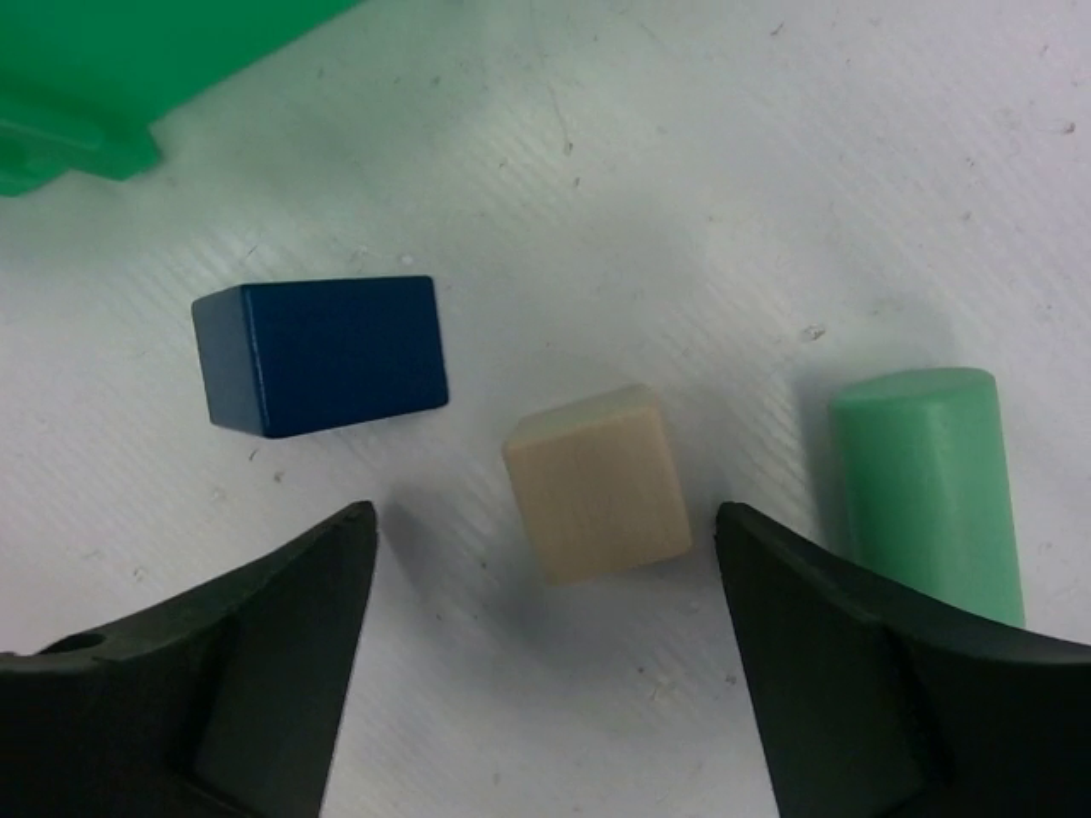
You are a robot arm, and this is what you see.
the dark blue block - width: 30 mm.
point-to-point distance the bright green plastic bin @ column 104, row 69–the beige cube @ column 600, row 484: 121 mm.
the bright green plastic bin depth estimate: 124 mm.
physical length of the dark blue block: 55 mm.
measured depth of the green cylinder: 120 mm.
